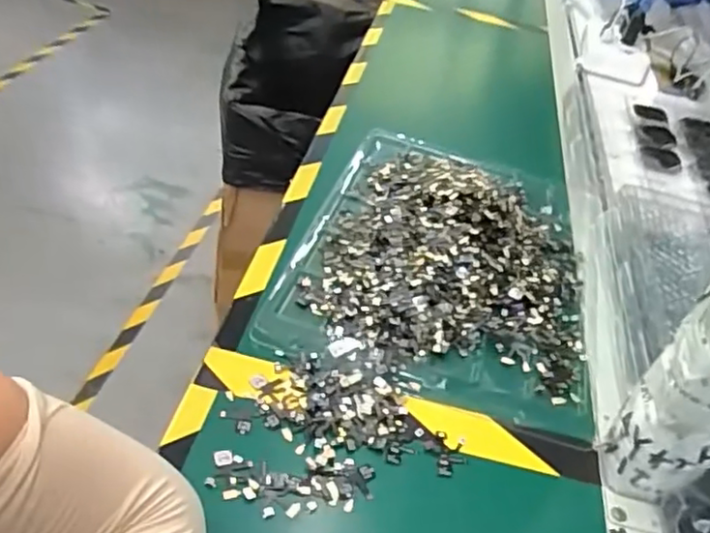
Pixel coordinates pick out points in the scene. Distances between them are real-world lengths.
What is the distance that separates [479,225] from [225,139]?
592mm

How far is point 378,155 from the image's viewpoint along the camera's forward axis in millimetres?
748

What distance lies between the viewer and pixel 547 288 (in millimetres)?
594

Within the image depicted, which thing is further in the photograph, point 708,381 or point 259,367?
point 259,367

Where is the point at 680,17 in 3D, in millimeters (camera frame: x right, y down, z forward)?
(576, -436, 1194)

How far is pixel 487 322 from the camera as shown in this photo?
1.796 ft

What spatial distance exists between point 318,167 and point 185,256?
116.7 cm

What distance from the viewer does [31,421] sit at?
26.0cm

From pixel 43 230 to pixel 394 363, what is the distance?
162.7cm

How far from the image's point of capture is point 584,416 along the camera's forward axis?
48.9 centimetres

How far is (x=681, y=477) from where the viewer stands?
0.408 meters

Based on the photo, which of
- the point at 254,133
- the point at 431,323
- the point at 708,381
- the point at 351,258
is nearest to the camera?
the point at 708,381

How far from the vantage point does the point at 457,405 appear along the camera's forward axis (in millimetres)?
475

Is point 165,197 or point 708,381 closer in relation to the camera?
point 708,381

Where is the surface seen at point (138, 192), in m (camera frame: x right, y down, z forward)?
(-0.668, -0.223, 1.988)

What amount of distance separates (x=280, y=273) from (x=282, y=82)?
113.3 centimetres

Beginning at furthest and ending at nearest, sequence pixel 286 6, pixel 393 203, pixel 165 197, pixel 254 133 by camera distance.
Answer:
pixel 165 197
pixel 286 6
pixel 254 133
pixel 393 203

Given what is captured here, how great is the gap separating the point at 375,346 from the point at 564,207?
0.377m

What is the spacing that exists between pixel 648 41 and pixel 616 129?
324 mm

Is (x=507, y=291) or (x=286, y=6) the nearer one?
(x=507, y=291)

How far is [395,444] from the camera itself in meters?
0.438

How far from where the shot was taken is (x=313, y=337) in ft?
1.628

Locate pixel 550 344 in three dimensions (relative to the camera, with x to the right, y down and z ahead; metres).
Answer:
(0.165, 0.067, 0.539)
